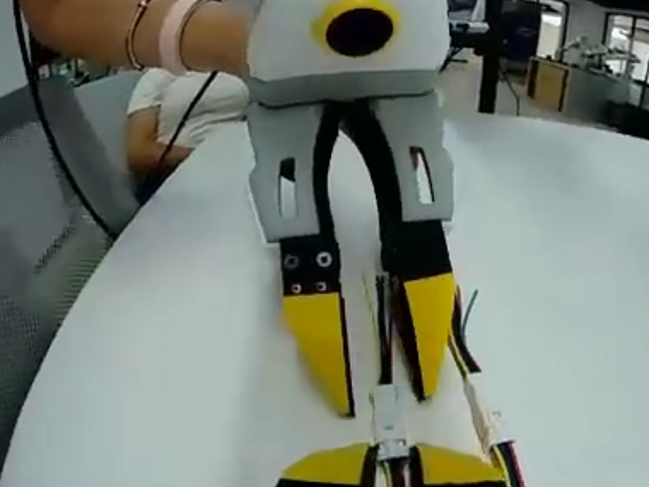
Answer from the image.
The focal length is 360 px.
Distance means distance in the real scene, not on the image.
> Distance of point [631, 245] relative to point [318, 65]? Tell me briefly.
Roughly 26.3 centimetres in a straight line.
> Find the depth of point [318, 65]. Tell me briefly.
Roughly 12.6 centimetres from the viewpoint.
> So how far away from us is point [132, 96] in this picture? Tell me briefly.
That's 80.8 centimetres.
